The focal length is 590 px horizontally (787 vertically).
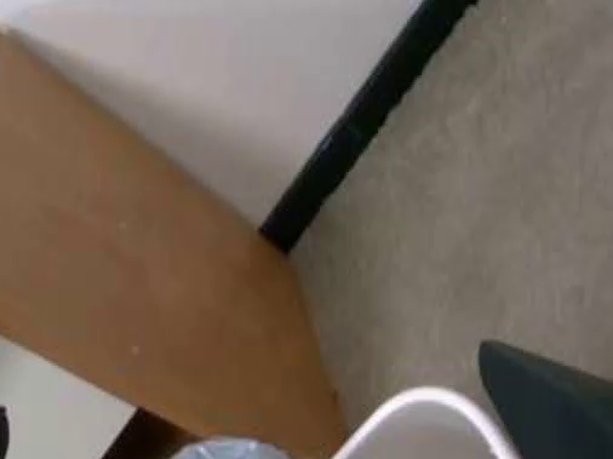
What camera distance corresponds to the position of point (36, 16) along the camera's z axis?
58.6 cm

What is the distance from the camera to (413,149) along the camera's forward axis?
0.736 metres

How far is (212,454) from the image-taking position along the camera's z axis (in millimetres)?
304

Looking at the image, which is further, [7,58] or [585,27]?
[585,27]

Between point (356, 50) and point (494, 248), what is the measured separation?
0.789 feet

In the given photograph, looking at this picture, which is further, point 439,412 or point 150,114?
point 150,114

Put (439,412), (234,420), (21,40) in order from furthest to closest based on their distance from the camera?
(21,40)
(234,420)
(439,412)

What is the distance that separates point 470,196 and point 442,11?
7.10 inches

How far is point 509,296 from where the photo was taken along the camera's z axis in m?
0.593

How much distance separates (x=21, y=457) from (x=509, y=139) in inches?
20.76

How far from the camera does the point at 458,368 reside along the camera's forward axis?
0.600 m

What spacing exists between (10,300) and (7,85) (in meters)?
0.214

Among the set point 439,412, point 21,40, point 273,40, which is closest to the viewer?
point 439,412

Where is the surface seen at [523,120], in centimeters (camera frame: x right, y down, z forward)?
(21.6, -8.1, 65.0)

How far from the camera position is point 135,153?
0.642 meters

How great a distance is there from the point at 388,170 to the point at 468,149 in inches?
4.00

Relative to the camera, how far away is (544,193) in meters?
0.609

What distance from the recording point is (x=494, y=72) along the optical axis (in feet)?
2.277

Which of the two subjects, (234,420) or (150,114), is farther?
(150,114)

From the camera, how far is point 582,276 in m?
0.555

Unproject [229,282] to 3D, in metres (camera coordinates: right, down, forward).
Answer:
(-0.086, 0.045, 0.643)

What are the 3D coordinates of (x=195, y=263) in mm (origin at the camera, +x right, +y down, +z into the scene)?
(-117, 27, 608)

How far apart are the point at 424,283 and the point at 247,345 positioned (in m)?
0.201
